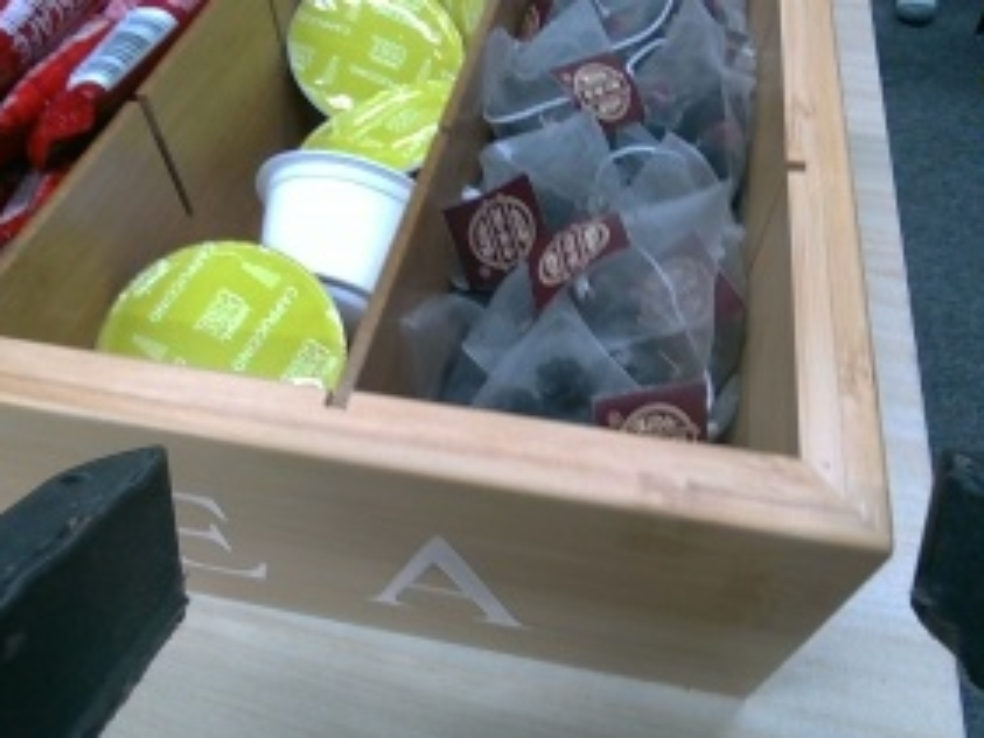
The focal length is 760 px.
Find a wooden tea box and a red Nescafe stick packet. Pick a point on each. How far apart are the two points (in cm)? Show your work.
Wooden tea box: pixel (642, 557), depth ~ 11.6 cm
Red Nescafe stick packet: pixel (110, 71), depth ~ 16.2 cm
Difference in the image plane ~ 14.1 cm
Depth difference = 16.2 - 11.6 = 4.6 cm
Straight-line distance = sqrt(difference in the image plane**2 + depth difference**2) = sqrt(14.1**2 + 4.6**2) = 14.8 cm
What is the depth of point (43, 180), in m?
0.17
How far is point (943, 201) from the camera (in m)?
1.25
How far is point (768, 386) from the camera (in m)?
0.13
